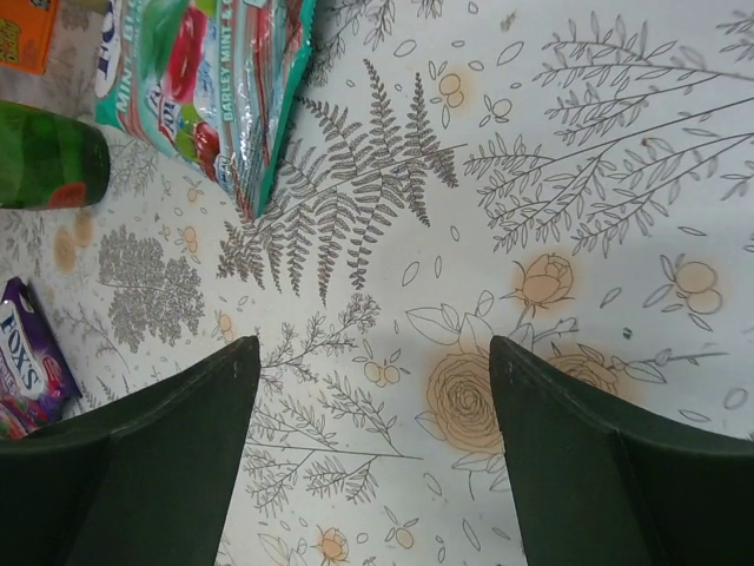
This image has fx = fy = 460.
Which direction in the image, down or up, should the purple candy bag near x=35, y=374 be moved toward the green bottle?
up
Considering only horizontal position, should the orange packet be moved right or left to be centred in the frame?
right
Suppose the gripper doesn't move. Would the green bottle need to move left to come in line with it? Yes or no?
No.
